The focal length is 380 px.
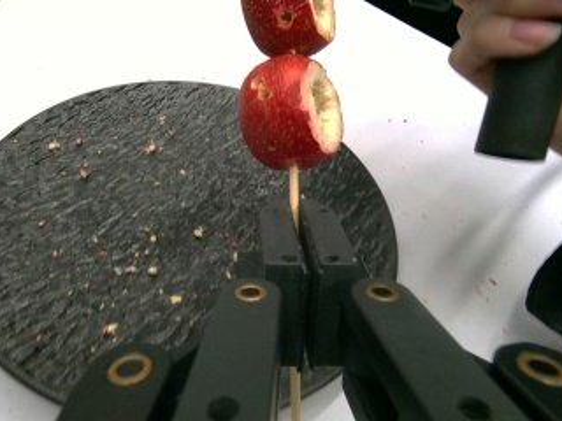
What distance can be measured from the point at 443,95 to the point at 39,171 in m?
0.344

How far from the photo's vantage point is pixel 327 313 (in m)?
0.079

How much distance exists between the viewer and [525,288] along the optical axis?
231 mm

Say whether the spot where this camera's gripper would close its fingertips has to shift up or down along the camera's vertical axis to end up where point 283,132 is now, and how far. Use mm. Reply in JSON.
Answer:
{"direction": "up", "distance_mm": 26}

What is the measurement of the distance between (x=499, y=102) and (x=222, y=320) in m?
0.142

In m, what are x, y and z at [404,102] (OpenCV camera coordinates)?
(0.110, -0.096, 0.348)

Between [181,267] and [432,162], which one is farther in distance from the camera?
[432,162]

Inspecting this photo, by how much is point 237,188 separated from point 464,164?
0.615ft

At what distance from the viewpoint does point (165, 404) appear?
0.177 ft

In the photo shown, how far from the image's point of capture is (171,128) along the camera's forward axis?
0.770 feet

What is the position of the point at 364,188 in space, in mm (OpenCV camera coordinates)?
(48, -13, 225)

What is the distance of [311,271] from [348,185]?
5.93 inches

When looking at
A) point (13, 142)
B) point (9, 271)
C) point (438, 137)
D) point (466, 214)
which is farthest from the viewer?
point (438, 137)

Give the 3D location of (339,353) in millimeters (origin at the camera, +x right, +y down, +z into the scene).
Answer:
(12, 30, 81)

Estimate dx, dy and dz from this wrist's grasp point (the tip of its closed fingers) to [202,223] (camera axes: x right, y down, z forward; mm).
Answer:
(-43, -1, 83)

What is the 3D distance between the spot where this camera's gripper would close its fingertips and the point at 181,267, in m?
0.082

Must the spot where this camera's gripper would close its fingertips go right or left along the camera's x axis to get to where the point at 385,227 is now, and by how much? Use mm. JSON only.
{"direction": "right", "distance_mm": 53}

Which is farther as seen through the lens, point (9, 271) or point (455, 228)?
point (455, 228)

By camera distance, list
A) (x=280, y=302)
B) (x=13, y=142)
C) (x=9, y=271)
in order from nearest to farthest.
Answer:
1. (x=280, y=302)
2. (x=9, y=271)
3. (x=13, y=142)

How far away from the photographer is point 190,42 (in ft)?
1.106

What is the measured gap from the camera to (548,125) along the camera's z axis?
5.80 inches

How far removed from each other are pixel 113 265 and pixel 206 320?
49 millimetres

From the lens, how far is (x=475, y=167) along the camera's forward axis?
0.303 m

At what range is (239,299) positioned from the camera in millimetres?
70

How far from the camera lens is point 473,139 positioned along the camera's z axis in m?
0.329

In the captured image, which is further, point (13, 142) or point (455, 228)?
point (455, 228)

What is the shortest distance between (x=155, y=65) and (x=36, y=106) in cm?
9.8
